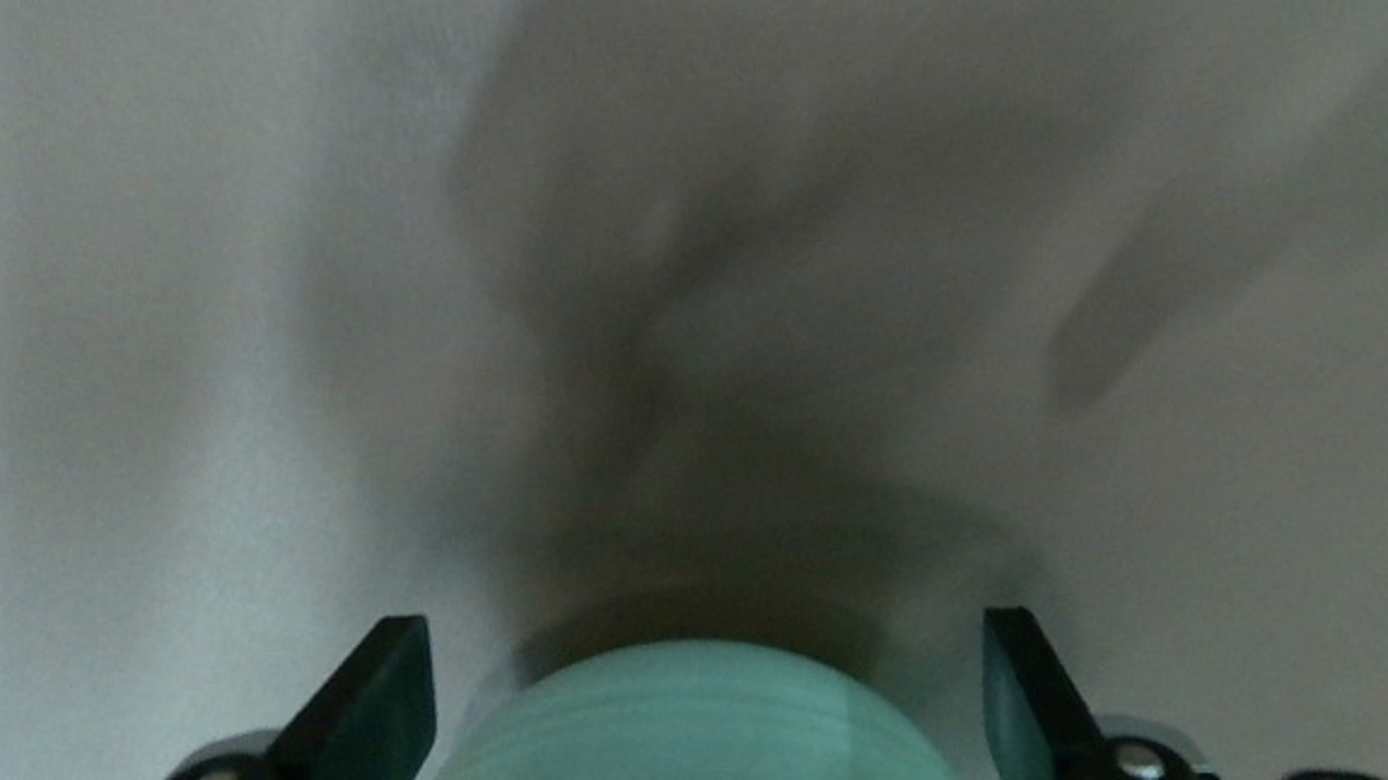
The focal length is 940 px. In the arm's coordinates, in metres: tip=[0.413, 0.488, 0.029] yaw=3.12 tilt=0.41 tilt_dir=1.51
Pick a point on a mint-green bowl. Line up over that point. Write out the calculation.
Mint-green bowl: pixel (684, 747)
Going straight down, the gripper lands at: (712, 621)
Error right in the image ≈ -0.003 m
Error up in the image ≈ -0.001 m
Image right, in the arm's axes = (cos(yaw), sin(yaw)) = (cos(3.12), sin(3.12)) = (-1.000, 0.022)
Image up, in the arm's axes = (-sin(yaw), cos(yaw)) = (-0.022, -1.000)
Move = error right × image right + error up × image up = -0.003 × (-1.000, 0.022) + (-0.001) × (-0.022, -1.000) = (0.003, 0.001) m
Target = tip + move = (0.413, 0.488) + (0.003, 0.001) = (0.416, 0.489) m
Length of the move = √(0.003² + 0.001²) = 0.003 m
Lined up to begin with (within 0.02 m)? 0.003 < 0.02, so yes
